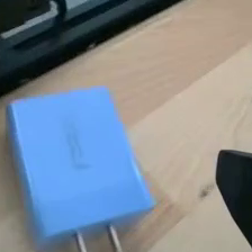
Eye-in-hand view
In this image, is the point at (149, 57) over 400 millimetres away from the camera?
No
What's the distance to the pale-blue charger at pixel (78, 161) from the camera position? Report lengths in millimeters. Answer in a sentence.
The camera is 139 millimetres from the pale-blue charger at pixel (78, 161).
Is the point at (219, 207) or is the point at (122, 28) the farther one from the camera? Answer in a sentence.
The point at (122, 28) lies farther out.
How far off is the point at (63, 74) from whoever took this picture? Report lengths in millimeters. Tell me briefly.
Estimated at 192 millimetres.
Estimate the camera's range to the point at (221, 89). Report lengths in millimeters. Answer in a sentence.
I'd estimate 213 millimetres.
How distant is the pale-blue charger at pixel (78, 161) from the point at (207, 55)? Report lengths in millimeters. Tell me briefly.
121 millimetres
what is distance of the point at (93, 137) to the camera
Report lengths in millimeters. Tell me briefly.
Estimated at 145 millimetres.
